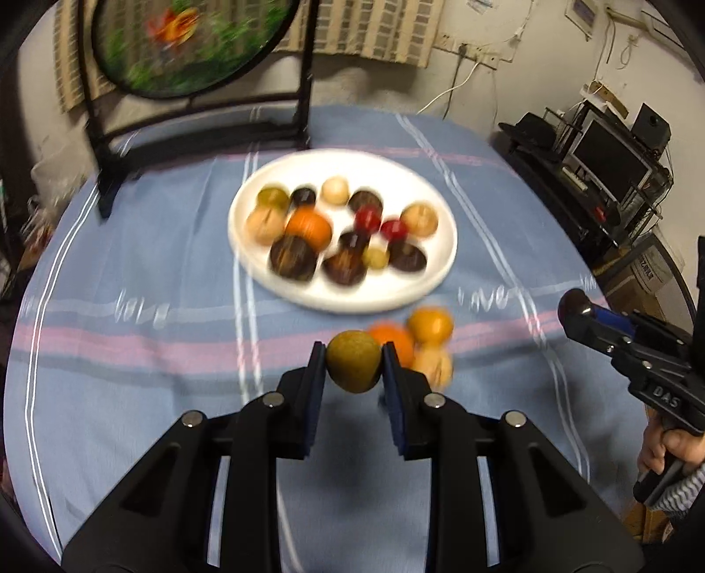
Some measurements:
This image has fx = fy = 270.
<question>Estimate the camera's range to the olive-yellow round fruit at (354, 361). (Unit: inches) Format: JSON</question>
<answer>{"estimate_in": 4.6}</answer>
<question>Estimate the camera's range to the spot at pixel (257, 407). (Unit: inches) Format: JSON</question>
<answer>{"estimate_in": 2.8}</answer>
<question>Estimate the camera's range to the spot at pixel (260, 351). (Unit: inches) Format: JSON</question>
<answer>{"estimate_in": 8.6}</answer>
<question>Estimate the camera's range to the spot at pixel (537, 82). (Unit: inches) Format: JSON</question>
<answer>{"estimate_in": 33.1}</answer>
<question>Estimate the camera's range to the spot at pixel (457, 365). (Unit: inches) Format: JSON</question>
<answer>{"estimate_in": 9.3}</answer>
